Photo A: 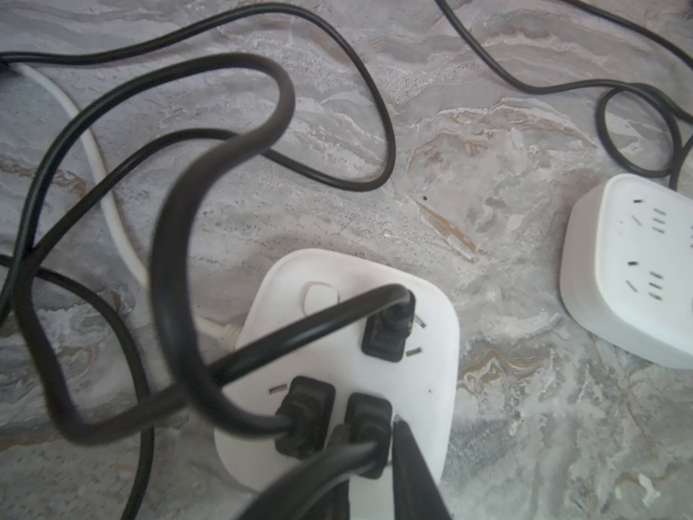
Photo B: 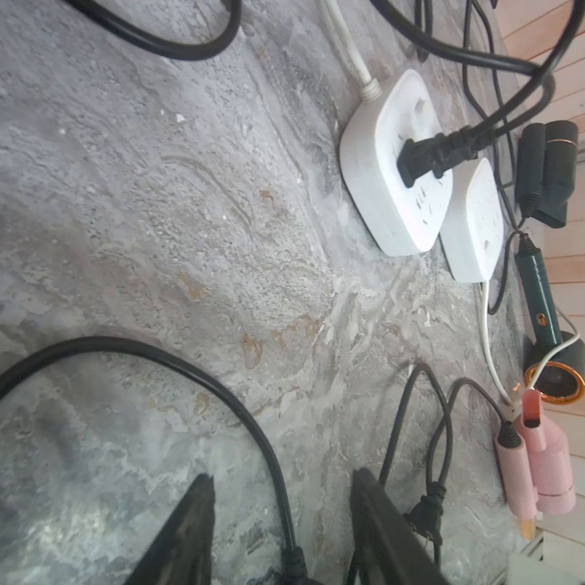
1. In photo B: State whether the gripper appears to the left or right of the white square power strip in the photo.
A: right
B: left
B
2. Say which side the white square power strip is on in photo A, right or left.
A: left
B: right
B
